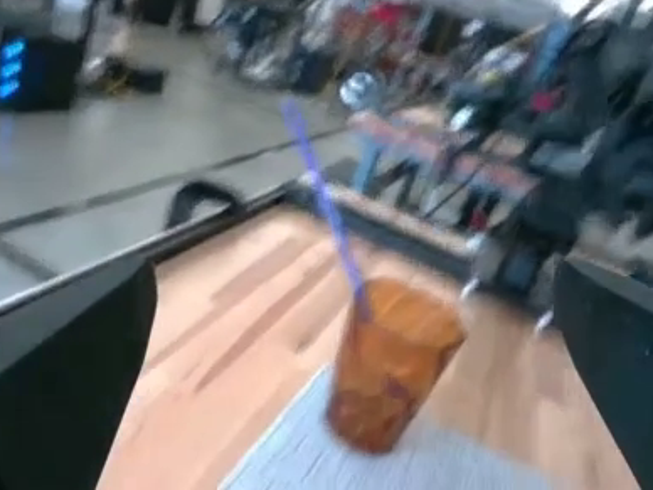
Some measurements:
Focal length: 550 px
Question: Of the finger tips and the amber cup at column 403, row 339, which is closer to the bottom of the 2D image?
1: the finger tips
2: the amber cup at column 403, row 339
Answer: 2: the amber cup at column 403, row 339

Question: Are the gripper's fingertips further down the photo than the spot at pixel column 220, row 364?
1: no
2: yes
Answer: 1: no

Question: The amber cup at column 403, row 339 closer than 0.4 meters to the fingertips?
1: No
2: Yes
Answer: 2: Yes

